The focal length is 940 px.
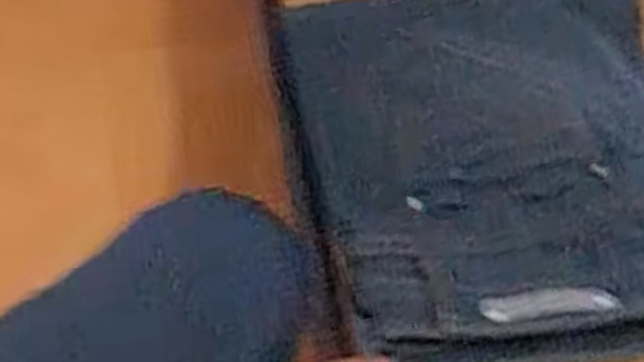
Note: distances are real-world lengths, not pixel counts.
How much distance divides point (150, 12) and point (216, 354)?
2.243 feet

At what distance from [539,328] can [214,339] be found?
0.608 ft

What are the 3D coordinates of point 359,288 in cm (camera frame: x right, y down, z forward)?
(2.2, 6.2, 54.1)

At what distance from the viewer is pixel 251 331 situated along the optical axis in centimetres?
55.3

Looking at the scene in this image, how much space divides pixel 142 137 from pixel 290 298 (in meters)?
0.735

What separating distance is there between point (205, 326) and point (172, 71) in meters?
0.682

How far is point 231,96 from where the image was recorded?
1.174 m

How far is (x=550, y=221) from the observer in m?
0.553

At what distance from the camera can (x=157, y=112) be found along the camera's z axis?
1226 millimetres

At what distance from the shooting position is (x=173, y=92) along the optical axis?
3.950ft

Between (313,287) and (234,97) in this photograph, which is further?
(234,97)

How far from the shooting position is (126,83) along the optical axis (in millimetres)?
1221

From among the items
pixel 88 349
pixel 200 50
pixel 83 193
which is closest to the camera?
pixel 88 349

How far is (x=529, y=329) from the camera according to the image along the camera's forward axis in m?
0.504

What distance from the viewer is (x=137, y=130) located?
124.4 cm

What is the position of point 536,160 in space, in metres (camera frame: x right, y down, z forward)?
(0.134, -0.013, 0.584)

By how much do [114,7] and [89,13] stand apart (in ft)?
0.191

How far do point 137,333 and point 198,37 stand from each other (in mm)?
658

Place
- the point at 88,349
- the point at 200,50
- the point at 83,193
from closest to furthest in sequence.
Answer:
the point at 88,349 < the point at 200,50 < the point at 83,193

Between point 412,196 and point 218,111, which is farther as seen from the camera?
point 218,111

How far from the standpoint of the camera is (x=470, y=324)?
0.506 metres

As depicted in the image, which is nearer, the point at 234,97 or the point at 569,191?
the point at 569,191

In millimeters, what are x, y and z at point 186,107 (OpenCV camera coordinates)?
(-170, -93, 1194)
